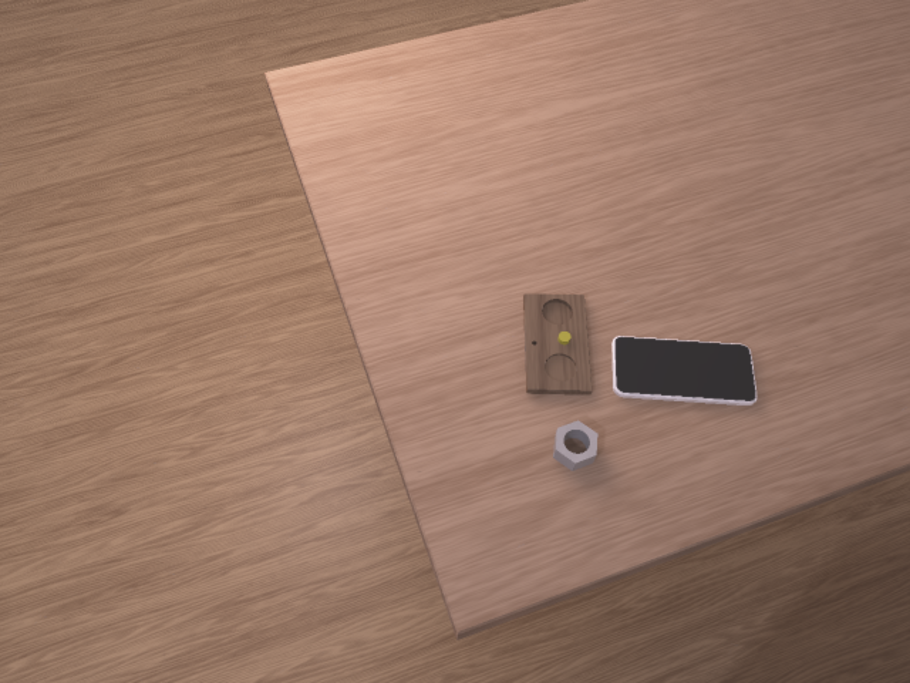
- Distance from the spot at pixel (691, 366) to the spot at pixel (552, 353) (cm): 14.2 cm
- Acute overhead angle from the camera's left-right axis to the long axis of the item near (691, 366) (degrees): 4 degrees
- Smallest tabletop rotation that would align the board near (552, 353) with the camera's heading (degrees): 1 degree
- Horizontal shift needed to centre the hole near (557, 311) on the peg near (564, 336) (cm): 3.5 cm
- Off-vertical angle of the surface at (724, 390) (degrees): 90 degrees
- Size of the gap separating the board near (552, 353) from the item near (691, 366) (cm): 2.3 cm
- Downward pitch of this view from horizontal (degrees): 59 degrees
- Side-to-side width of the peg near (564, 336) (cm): 1.2 cm
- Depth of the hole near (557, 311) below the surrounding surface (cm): 0.6 cm
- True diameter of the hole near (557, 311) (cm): 3.2 cm
